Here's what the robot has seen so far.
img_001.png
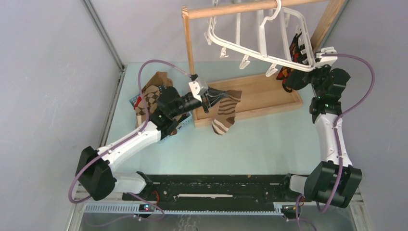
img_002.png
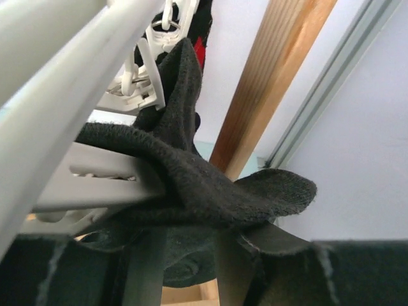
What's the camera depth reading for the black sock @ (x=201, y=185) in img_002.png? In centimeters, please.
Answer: Approximately 8.8 centimetres.
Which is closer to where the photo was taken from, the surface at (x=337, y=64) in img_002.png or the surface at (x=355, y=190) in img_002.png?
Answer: The surface at (x=355, y=190) in img_002.png.
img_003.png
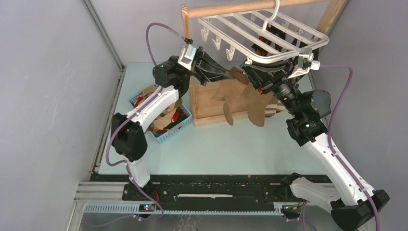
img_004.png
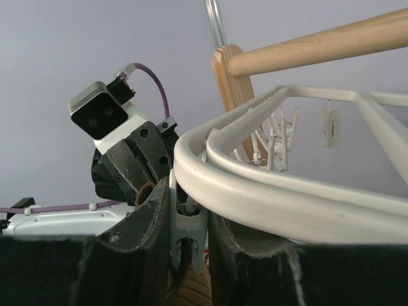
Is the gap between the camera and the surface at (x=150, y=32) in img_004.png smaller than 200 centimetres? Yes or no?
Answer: Yes.
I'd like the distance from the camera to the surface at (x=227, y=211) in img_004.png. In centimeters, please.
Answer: Approximately 9.1 centimetres.
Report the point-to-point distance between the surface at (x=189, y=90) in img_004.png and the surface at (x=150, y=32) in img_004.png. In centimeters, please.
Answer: Approximately 21.0 centimetres.
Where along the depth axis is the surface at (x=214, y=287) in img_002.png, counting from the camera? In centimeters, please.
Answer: Approximately 39.5 centimetres.
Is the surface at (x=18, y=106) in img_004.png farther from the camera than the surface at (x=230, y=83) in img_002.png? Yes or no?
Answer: Yes.
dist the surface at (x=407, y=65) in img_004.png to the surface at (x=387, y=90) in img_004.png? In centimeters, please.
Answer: Approximately 5.8 centimetres.
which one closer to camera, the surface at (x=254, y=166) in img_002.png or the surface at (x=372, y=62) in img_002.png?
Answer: The surface at (x=372, y=62) in img_002.png.
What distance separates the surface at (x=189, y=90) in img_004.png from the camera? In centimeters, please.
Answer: Approximately 89.2 centimetres.
